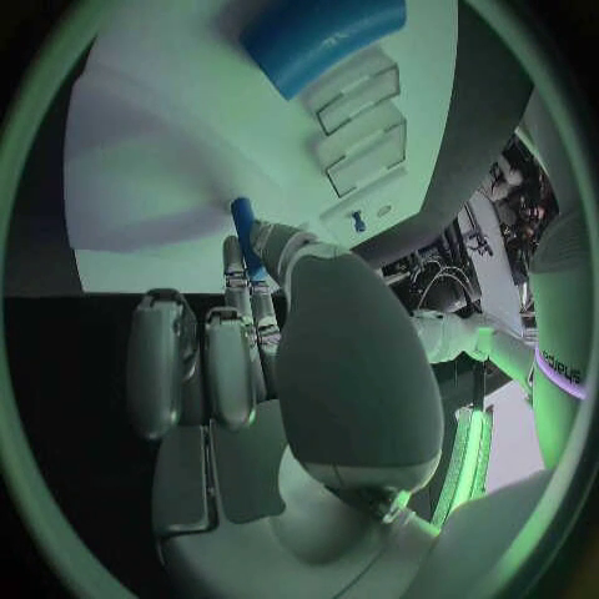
Checking the small blue peg seen at (243,226) against the spot at (268,136), the one with less depth is the spot at (268,136).
The camera is separated from the spot at (155,255) by 5.2 inches.
A straight line from the small blue peg seen at (243,226) to the spot at (300,161) would be 2.4 inches long.
The camera is separated from the spot at (182,146) by 2.7 inches.
Depth-wise, of the spot at (276,125) and the spot at (300,161), the nearer is the spot at (276,125).
The spot at (155,228) has a depth from the camera of 4.2 inches.
